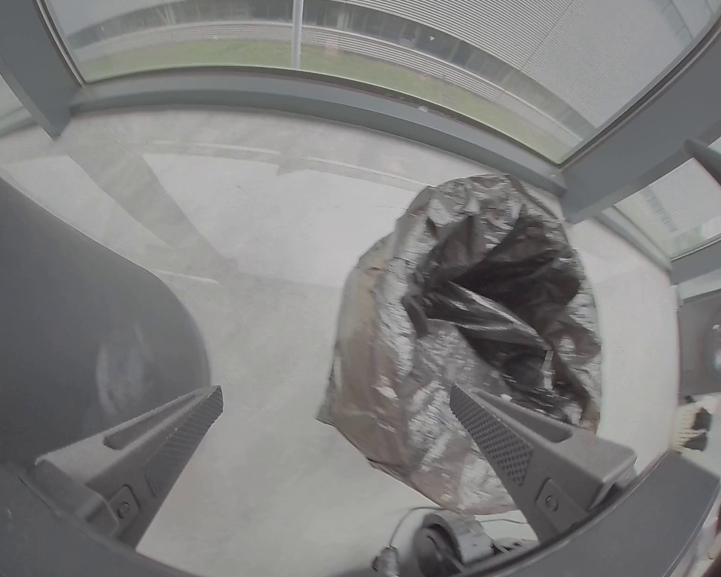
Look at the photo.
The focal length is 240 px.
| point (372, 58) camera distance | 36.6cm. |
| point (199, 260) camera distance | 29.8cm. |
| point (292, 126) camera distance | 37.4cm. |
| point (320, 150) camera distance | 37.9cm. |
| point (392, 108) camera distance | 41.0cm. |
| point (191, 319) camera distance | 27.8cm. |
